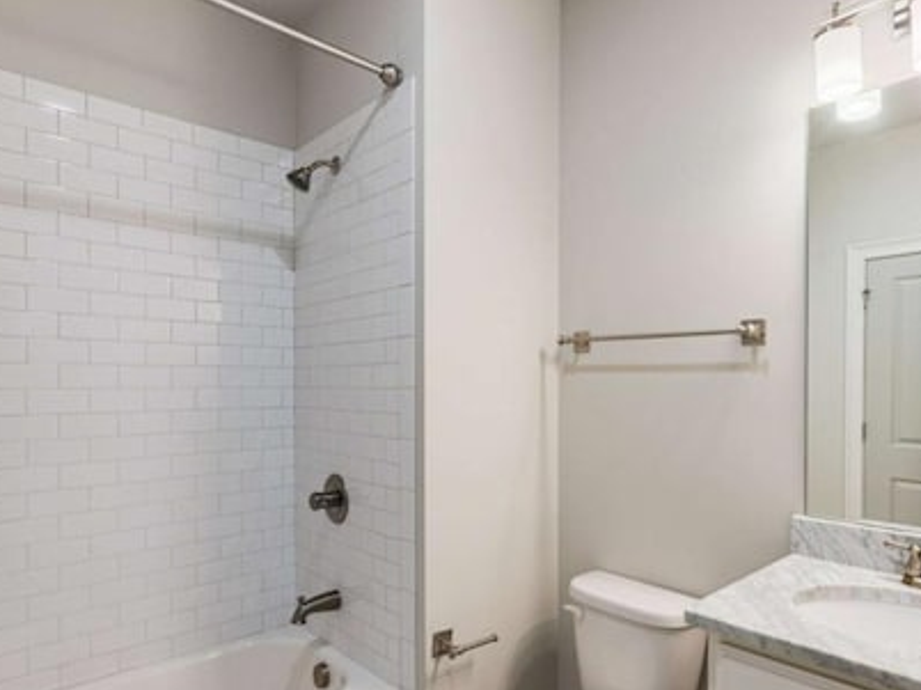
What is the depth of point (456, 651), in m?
1.809
